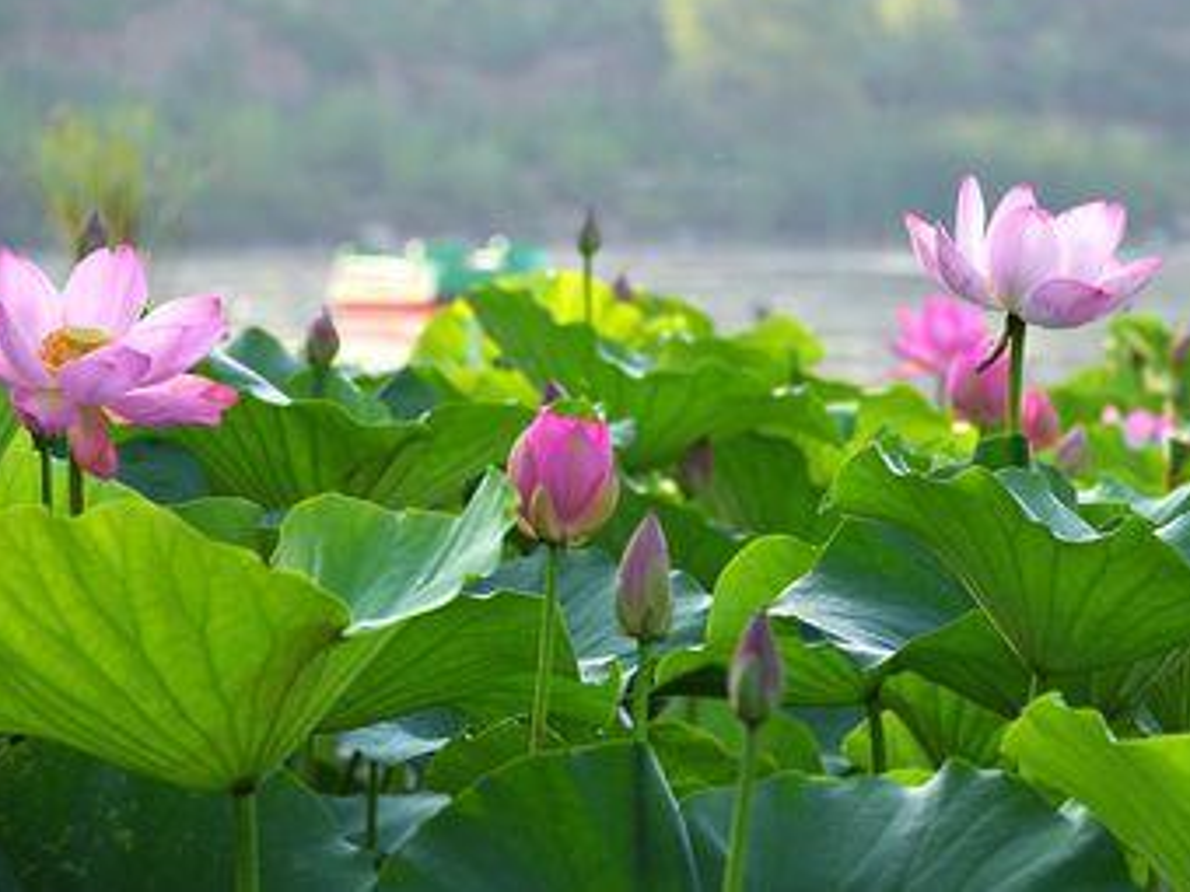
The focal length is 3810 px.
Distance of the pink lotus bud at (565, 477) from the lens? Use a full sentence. Relative to the camera, the pink lotus bud at (565, 477) sits at a depth of 282 centimetres.
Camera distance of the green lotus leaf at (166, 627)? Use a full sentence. The green lotus leaf at (166, 627) is at a depth of 250 centimetres.
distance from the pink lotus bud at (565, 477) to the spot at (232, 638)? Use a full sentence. Measured point to point, the pink lotus bud at (565, 477) and the spot at (232, 638) are 39 centimetres apart.
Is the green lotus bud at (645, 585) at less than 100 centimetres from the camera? no
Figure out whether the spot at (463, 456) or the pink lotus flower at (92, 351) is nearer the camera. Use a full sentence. Measured from the camera, the closer of the pink lotus flower at (92, 351) and the spot at (463, 456) is the pink lotus flower at (92, 351).
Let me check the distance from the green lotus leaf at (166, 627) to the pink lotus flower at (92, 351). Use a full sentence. The segment joining the green lotus leaf at (166, 627) and the pink lotus flower at (92, 351) has a length of 41 centimetres.
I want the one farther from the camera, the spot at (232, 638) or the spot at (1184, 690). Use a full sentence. Checking the spot at (232, 638) against the spot at (1184, 690), the farther from the camera turns out to be the spot at (1184, 690).
